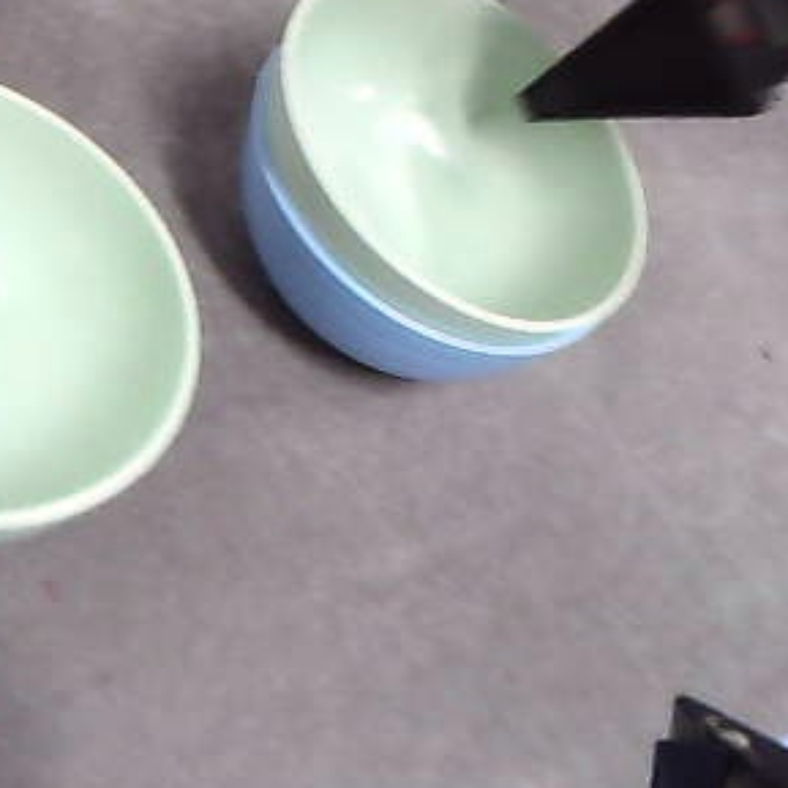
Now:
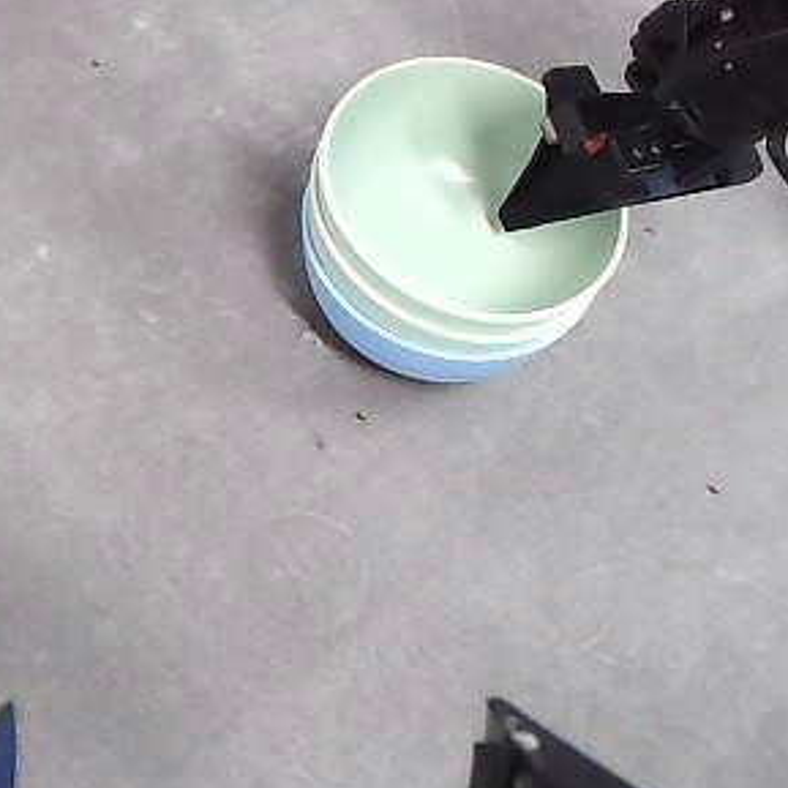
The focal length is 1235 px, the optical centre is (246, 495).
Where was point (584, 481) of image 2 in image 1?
[651, 301]
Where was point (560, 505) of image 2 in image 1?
[627, 314]
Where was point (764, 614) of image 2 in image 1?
out of view
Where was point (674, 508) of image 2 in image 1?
[731, 358]
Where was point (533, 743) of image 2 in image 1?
on the gripper
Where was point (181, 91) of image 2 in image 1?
out of view
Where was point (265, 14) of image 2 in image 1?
out of view
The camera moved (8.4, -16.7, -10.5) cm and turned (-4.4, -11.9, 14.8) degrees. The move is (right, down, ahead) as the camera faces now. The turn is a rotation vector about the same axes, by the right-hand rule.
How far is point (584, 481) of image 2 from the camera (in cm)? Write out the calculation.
Match in image 1: (651, 301)
Lens distortion: small
Corrected for the turn = (651, 301) rotated by (4.4, 11.9, -14.8) degrees = (883, 36)
Parallax in y = 36 - 481 = -445 px
Pixels from centre = 36 - 495 = -459 px
Depth = (focal length · move down - pixels from centre · move ahead) / parallax = (1235 · (-16.7) - (-459) · (-10.5)) / (-445) = (-20624.5 - 4819.5) / (-445) = -25444 / (-445) = 57.2 cm
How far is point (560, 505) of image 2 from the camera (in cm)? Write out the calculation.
Match in image 1: (627, 314)
Lens distortion: small
Corrected for the turn = (627, 314) rotated by (4.4, 11.9, -14.8) degrees = (858, 59)
Parallax in y = 59 - 505 = -446 px
Pixels from centre = 59 - 495 = -436 px
Depth = (focal length · move down - pixels from centre · move ahead) / parallax = (1235 · (-16.7) - (-436) · (-10.5)) / (-446) = (-20624.5 - 4578) / (-446) = -25202.5 / (-446) = 56.5 cm
